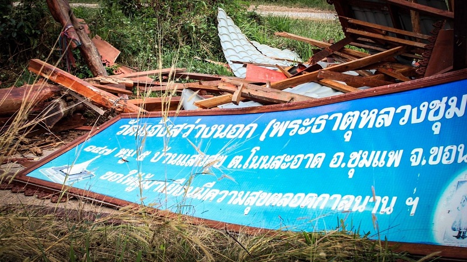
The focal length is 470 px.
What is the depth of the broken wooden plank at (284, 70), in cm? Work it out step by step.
Edge pixels: (276, 64), (289, 77)
True size ≈ 25.4 cm
Size in pixels = sqrt((289 - 276)^2 + (77 - 64)^2) = 18 px
Distance = focal length * true size / size in pixels = 470 * 25.4 / 18 = 663.2 cm
